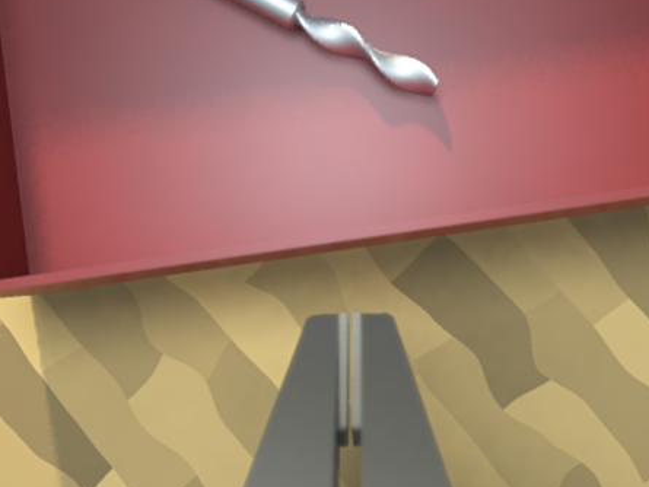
What's the distance from my viewpoint to the bin near <286, 134>? Reply in plain English.
The bin near <286, 134> lies at roughly 0.211m from the camera.

Please compute the straight-line distance between the surface at <59, 159> and the surface at <104, 158>. Reply in plain English.
Straight-line distance, the surface at <59, 159> to the surface at <104, 158>: 0.015m.

Estimate the true distance between the bin near <286, 134> and the surface at <358, 481>. Reply in plain English.
The segment joining the bin near <286, 134> and the surface at <358, 481> has a length of 0.115m.

The surface at <34, 247> is how far from the camera? Reply in plain English.
The camera sees the surface at <34, 247> at a depth of 0.215m.

how far between the surface at <34, 247> and the surface at <136, 255>
Reply in plain English.
Taking depth into account, the surface at <34, 247> and the surface at <136, 255> are 0.033m apart.

How much is the distance from the surface at <183, 248> to the surface at <260, 355>? Reply in plain English.
The surface at <183, 248> and the surface at <260, 355> sit about 0.043m from each other.

What depth does the camera see the surface at <183, 248> at? Reply in plain English.
Seen from the camera, the surface at <183, 248> lies at a depth of 0.212m.

